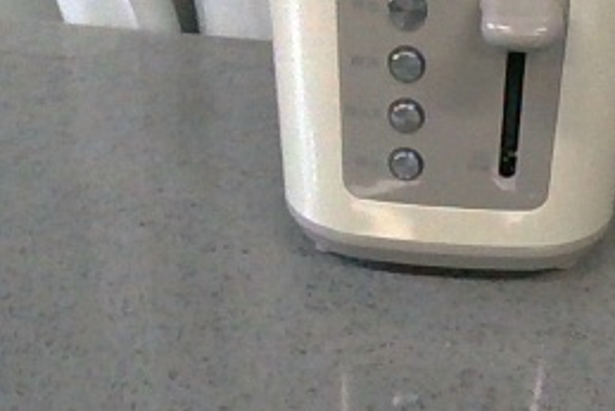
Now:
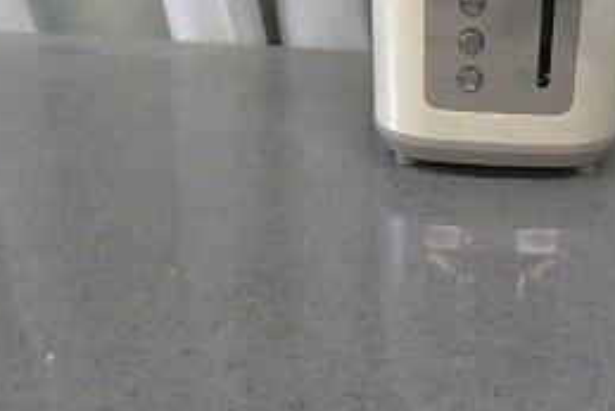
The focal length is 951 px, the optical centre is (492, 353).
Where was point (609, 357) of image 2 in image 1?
out of view
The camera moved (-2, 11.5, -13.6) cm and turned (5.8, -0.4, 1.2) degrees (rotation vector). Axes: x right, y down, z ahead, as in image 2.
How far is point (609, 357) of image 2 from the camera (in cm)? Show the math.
Match in image 1: out of view, so can't triangulate
Depth by eye ≈ 40.5 cm
